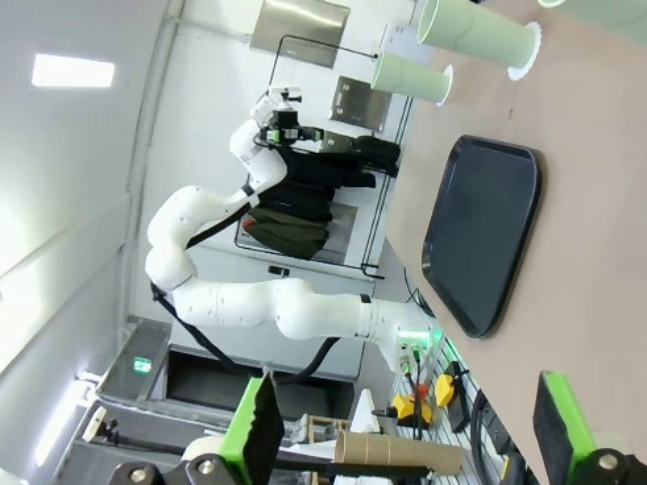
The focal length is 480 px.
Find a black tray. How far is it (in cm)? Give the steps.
Pixel: (488, 198)
Edge pixels: (454, 315), (503, 143)
Span in pixels = sqrt((503 - 454)^2 + (315 - 143)^2) = 179 px
Real span ≈ 26.6 cm
Distance = focal length * real span / span in pixels = 480 * 26.6 / 179 = 71.3 cm
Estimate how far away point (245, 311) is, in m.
1.070
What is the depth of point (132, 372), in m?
3.918
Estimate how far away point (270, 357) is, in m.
4.686
